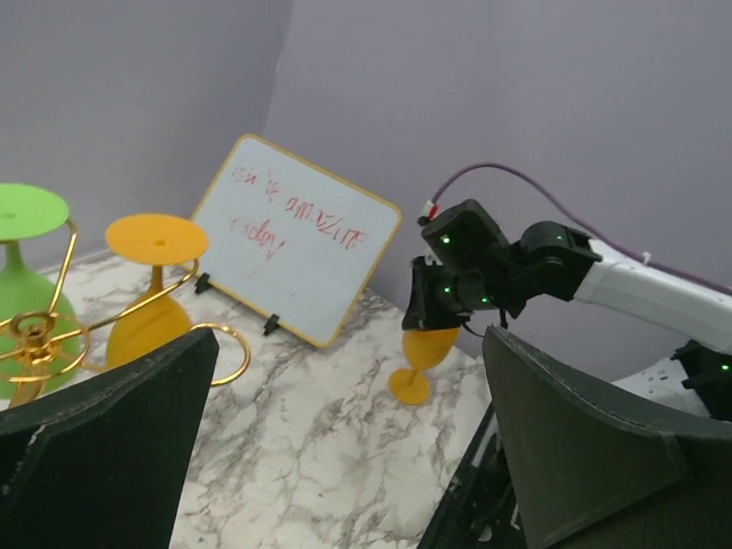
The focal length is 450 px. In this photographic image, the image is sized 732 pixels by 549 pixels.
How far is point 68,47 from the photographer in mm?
585

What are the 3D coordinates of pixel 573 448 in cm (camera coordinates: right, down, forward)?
(3.9, 3.2, 8.5)

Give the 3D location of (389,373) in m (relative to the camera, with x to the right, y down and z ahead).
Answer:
(0.036, 0.169, 0.816)

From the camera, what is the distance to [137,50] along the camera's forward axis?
26.30 inches

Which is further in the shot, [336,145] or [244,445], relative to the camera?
[336,145]

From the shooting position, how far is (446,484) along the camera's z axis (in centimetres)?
67.1

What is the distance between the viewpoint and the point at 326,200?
2.645 feet

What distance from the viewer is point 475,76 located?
2.524 feet

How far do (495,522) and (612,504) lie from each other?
65.9 cm

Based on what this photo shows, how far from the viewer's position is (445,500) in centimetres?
64.5

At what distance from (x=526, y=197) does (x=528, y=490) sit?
0.767 meters

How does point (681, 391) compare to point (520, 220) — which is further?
point (520, 220)

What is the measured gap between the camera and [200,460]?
575mm

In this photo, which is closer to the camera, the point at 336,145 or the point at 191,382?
the point at 191,382

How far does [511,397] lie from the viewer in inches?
4.79

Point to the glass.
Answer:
[426, 349]

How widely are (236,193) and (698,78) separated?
2.464 ft

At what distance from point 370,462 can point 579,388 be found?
2.020 ft
